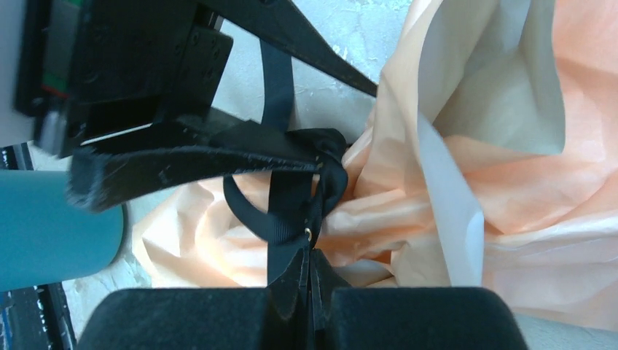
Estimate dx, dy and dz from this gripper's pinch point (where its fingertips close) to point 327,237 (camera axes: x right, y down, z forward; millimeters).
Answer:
(9, -8, 8)

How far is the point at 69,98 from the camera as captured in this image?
0.087 meters

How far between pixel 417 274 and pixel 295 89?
0.518 ft

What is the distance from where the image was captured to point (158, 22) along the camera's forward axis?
0.341 ft

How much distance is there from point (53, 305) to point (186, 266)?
9.78 inches

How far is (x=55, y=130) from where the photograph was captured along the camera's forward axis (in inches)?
3.74

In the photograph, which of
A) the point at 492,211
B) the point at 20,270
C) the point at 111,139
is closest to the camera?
the point at 111,139

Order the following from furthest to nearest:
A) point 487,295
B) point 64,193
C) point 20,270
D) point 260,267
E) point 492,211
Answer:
point 64,193 → point 20,270 → point 260,267 → point 492,211 → point 487,295

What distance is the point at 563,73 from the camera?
0.492ft

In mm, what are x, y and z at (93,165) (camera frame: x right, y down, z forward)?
(-65, -4, 92)

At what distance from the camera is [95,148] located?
0.311ft

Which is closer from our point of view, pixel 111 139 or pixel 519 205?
pixel 111 139

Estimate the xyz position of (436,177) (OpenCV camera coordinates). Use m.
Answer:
(0.046, 0.000, 0.119)

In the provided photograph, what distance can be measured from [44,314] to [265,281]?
0.313m

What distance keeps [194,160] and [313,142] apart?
70mm

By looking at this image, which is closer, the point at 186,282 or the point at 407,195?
the point at 407,195

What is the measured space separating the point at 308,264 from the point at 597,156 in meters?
0.136

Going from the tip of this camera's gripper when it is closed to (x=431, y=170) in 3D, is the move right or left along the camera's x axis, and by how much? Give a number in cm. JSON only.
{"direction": "right", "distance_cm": 4.6}

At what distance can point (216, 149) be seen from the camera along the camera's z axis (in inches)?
5.02

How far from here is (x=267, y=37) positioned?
11.5 cm

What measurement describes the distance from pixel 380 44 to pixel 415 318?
213mm

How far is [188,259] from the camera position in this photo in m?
0.202

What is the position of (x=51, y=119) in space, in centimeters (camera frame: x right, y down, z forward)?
(-8.0, -1.8, 9.5)

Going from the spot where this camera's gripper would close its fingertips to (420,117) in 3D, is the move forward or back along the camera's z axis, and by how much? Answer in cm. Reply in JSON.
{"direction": "back", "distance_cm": 2.7}

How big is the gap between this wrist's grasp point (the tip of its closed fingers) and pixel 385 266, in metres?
0.036

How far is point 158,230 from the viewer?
8.10 inches

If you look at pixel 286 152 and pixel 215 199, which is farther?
pixel 215 199
